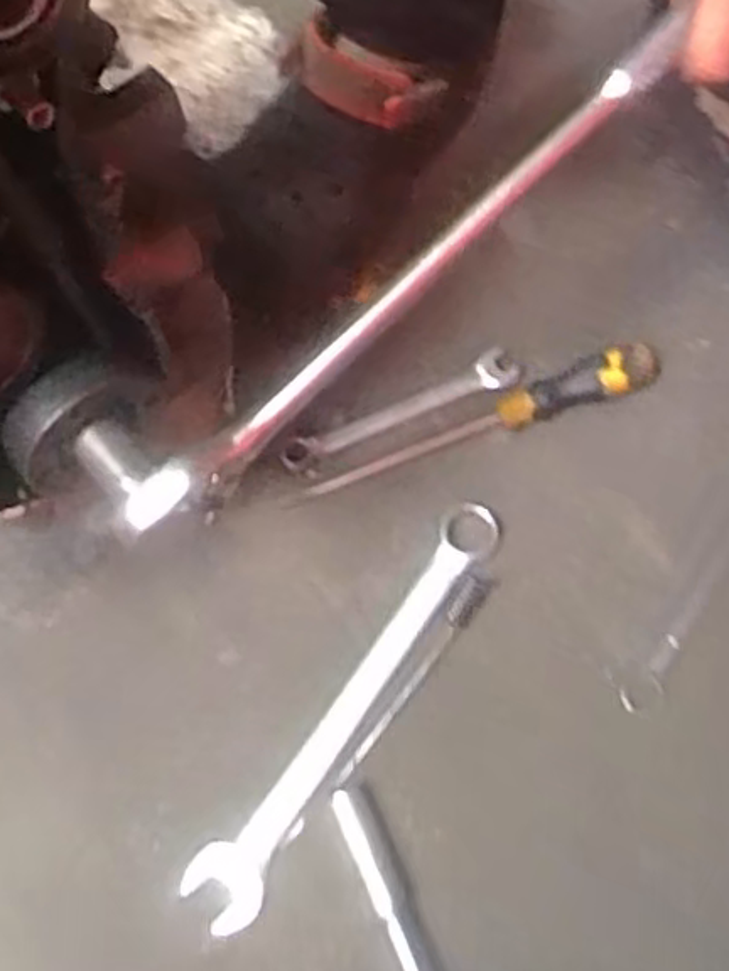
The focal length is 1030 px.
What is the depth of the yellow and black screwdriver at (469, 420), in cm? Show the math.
Opposite edges: (282, 466), (650, 345)
Real size parallel to the image plane ≈ 24.6 cm
Size in pixels = √((650 − 282)² + (466 − 345)²) = 387 px
Depth = focal length × real size / size in pixels = 1030 × 24.6 / 387 = 65.5 cm
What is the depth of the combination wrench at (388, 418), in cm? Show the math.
Opposite edges: (284, 465), (514, 362)
Real size parallel to the image plane ≈ 16.3 cm
Size in pixels = √((514 − 284)² + (465 − 362)²) = 252 px
Depth = focal length × real size / size in pixels = 1030 × 16.3 / 252 = 66.6 cm
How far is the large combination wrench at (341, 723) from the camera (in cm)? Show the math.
Opposite edges: (500, 529), (210, 925)
Real size parallel to the image plane ≈ 29.3 cm
Size in pixels = √((500 − 210)² + (925 − 529)²) = 491 px
Depth = focal length × real size / size in pixels = 1030 × 29.3 / 491 = 61.5 cm
